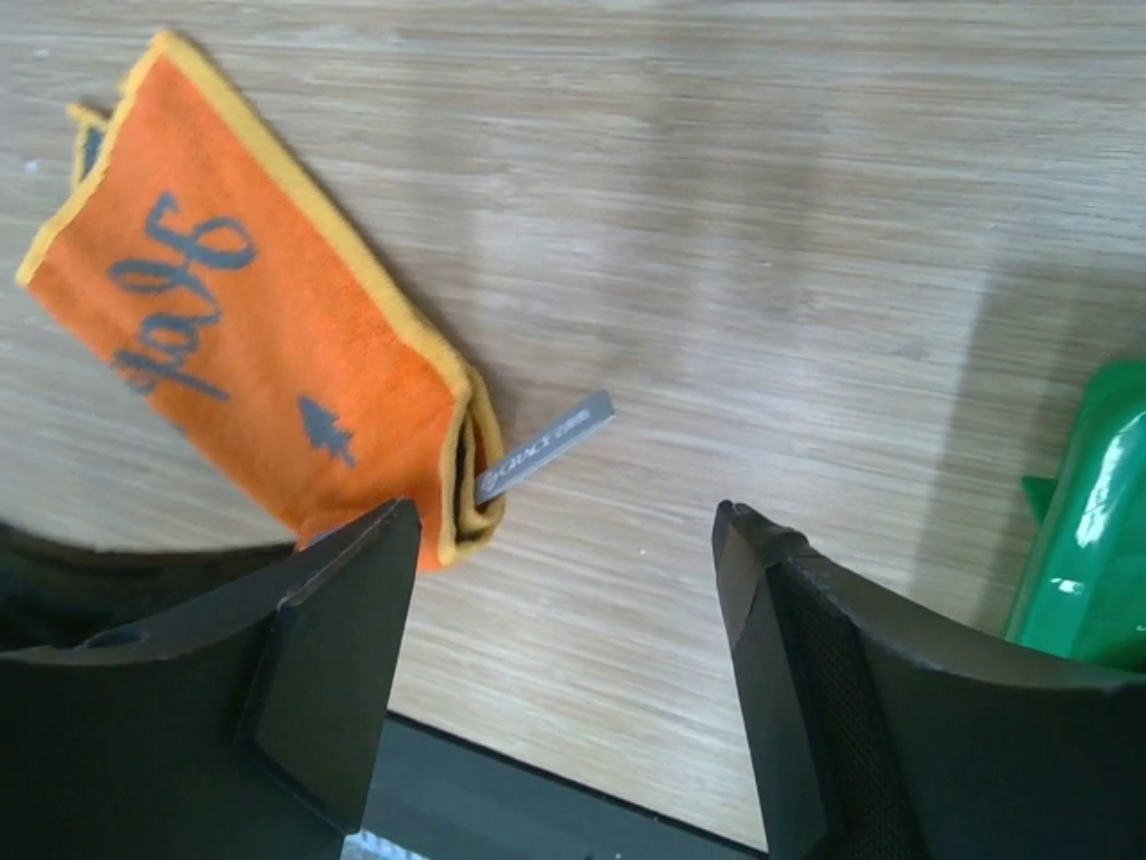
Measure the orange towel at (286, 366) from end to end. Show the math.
Physical span ≈ 24.1 cm
Endpoints: (78, 130), (455, 557)
Apparent span = sqrt((455 - 78)^2 + (557 - 130)^2) = 570 px
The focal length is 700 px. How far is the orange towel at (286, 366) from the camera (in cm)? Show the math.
Depth = focal length * physical span / apparent span = 700 * 24.1 / 570 = 29.6 cm
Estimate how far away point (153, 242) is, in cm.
28.7
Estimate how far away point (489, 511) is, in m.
0.280
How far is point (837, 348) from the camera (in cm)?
21.8
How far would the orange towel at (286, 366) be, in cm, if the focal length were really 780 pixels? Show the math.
Depth = focal length * physical span / apparent span = 780 * 24.1 / 570 = 33.0 cm
